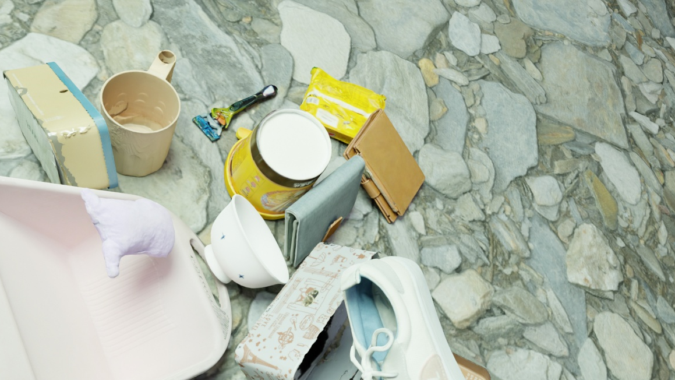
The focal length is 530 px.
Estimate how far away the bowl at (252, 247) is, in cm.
61.9
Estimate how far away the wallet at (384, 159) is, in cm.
76.2
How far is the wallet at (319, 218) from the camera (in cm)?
67.3
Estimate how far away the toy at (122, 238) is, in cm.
51.2
